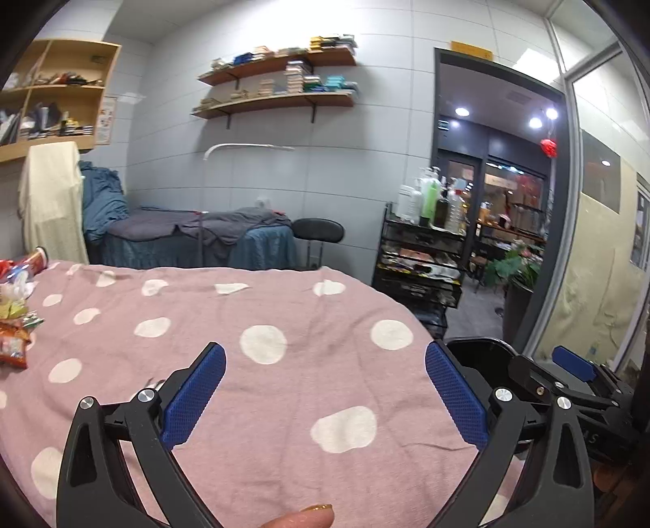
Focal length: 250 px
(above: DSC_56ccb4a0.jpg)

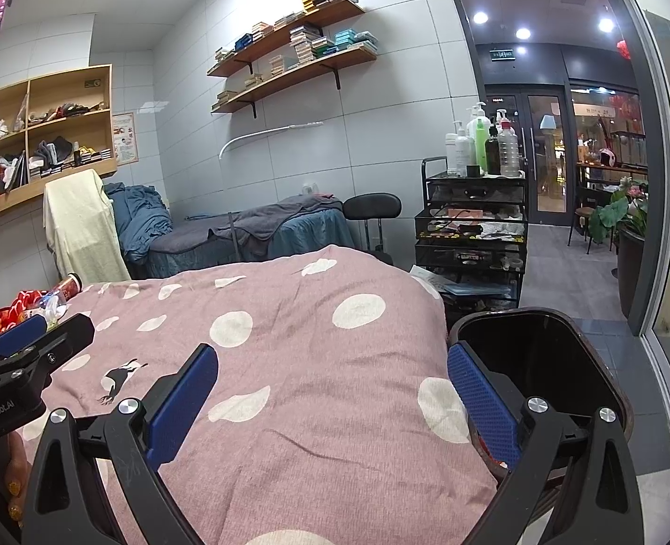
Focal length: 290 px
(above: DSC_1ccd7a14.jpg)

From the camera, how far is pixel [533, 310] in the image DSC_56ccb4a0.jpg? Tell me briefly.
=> It's 1.28m away.
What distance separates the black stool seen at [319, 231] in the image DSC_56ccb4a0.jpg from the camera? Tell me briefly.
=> About 1.43m.
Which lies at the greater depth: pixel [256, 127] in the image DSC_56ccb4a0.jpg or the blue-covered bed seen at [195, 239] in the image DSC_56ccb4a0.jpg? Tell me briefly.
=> Looks like pixel [256, 127] in the image DSC_56ccb4a0.jpg.
